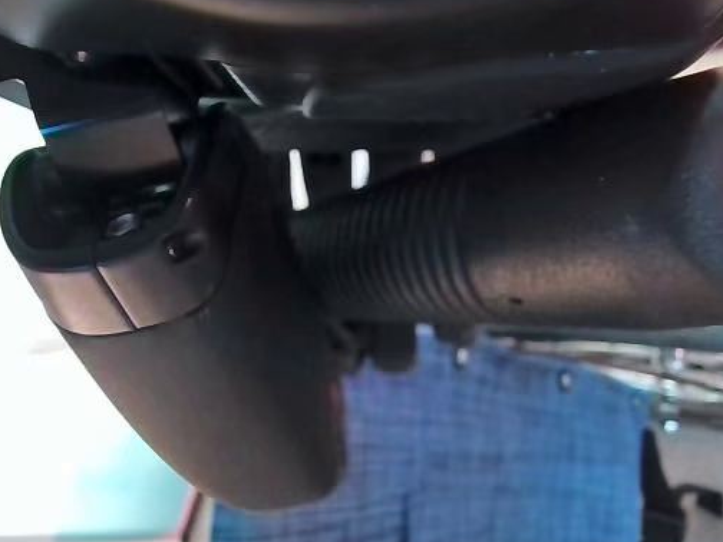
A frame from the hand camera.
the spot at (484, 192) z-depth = 0.069m
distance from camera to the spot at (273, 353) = 0.070m
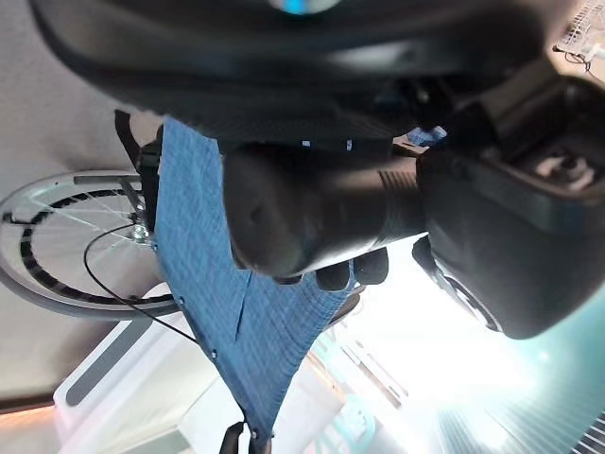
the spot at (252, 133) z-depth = 0.069m
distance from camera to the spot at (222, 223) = 0.300m
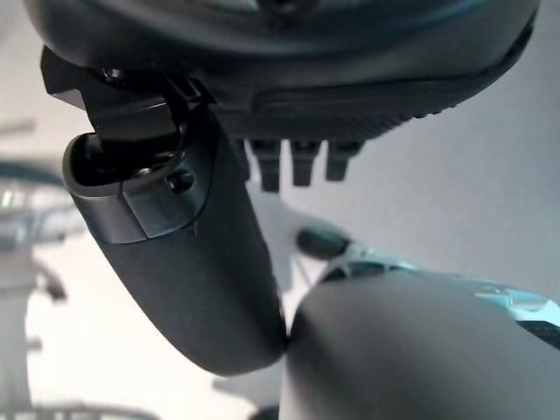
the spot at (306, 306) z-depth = 0.108m
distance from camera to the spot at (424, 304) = 0.079m
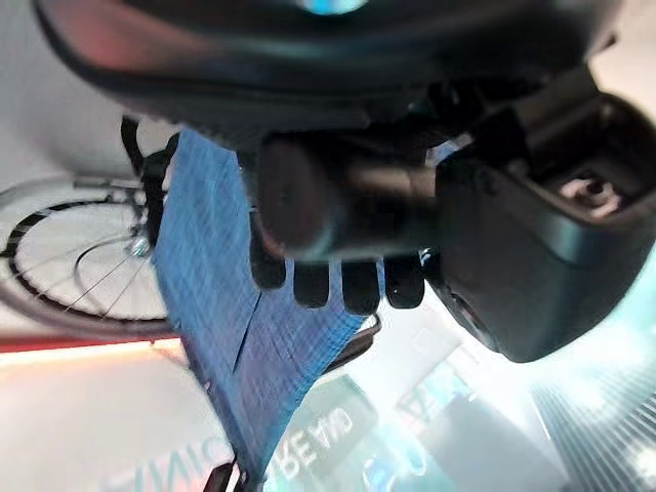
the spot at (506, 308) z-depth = 0.070m
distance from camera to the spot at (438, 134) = 0.070m
